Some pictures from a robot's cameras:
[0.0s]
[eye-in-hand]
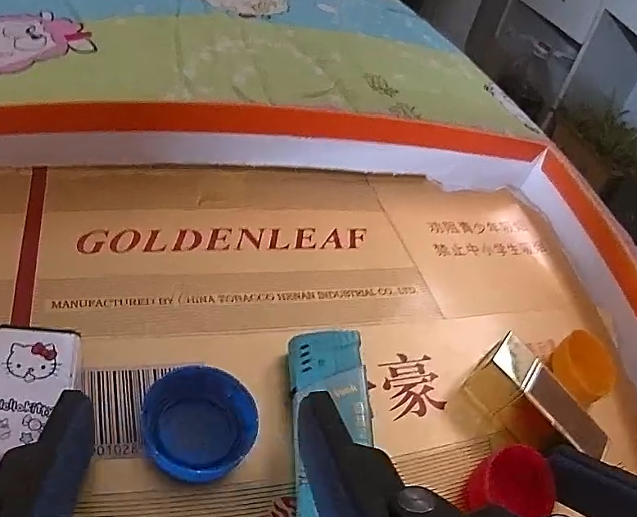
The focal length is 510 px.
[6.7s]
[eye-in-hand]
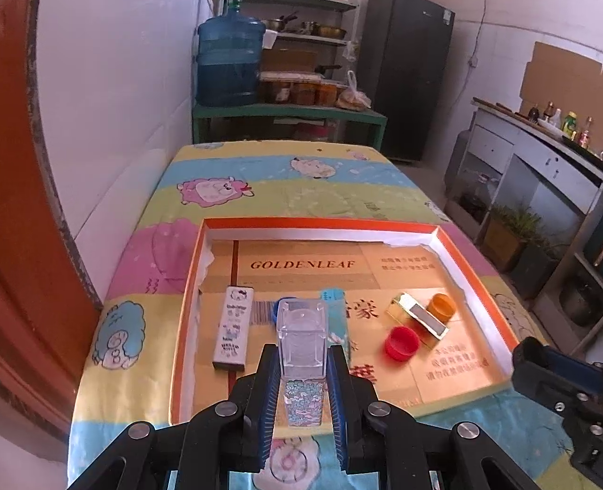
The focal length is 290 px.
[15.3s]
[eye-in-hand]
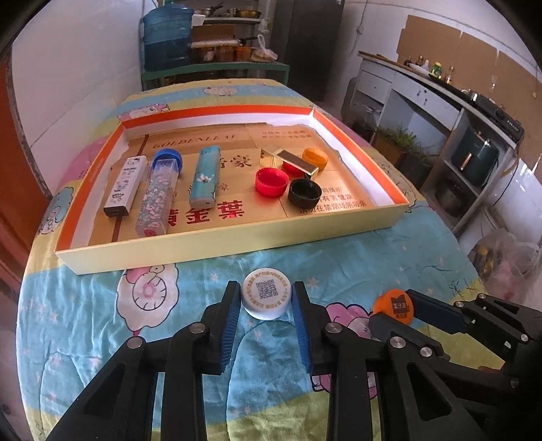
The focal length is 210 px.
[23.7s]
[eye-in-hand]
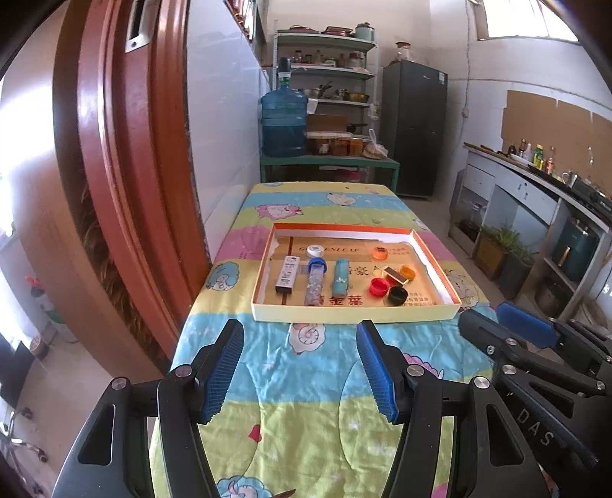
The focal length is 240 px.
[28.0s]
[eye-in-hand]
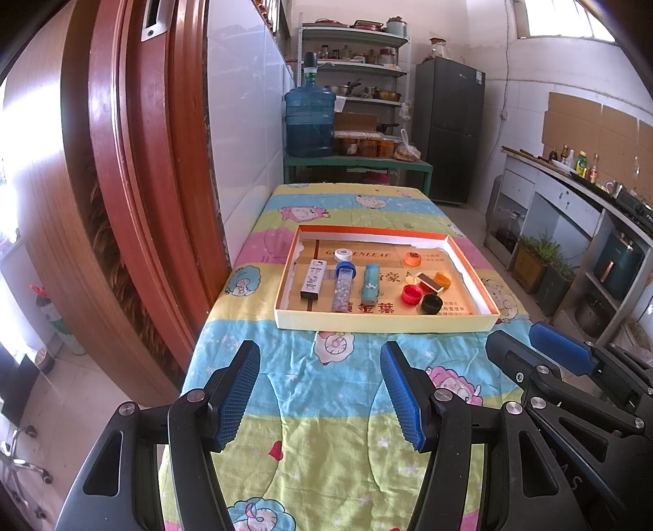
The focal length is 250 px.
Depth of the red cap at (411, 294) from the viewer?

35.6 cm

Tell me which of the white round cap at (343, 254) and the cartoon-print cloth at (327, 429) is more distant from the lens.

the white round cap

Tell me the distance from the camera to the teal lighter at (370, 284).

35.4 cm

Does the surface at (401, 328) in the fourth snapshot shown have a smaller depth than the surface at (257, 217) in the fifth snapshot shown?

yes

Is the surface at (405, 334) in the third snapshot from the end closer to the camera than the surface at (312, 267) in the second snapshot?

yes

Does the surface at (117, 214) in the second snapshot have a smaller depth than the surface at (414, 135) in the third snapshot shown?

yes

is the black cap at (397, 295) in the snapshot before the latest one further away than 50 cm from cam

no

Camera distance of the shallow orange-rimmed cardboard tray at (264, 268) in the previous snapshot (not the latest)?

37.3 cm

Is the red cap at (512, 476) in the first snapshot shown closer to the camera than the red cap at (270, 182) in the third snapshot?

yes

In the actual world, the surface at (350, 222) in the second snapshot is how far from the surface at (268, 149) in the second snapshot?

36.6 cm

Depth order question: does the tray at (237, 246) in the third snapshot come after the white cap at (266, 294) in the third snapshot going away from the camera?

yes

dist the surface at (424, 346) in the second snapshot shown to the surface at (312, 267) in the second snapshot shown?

14.2 cm

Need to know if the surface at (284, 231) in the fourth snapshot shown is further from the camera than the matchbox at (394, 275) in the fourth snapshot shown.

yes

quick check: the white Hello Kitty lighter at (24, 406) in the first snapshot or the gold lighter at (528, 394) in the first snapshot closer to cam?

the white Hello Kitty lighter

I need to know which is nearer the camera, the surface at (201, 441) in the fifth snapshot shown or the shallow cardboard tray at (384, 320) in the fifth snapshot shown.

the surface at (201, 441) in the fifth snapshot shown

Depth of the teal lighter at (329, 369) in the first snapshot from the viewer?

14.5 cm

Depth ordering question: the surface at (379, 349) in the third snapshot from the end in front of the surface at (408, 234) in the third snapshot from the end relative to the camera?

yes

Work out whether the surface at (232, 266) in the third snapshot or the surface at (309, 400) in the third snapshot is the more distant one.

the surface at (232, 266) in the third snapshot

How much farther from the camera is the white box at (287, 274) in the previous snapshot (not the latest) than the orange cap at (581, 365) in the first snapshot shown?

17.6 cm

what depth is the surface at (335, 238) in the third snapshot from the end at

17.1 cm

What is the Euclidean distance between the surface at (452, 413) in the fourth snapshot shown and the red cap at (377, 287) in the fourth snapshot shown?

31.0 cm

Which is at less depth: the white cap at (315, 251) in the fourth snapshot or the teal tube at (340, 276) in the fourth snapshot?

the teal tube

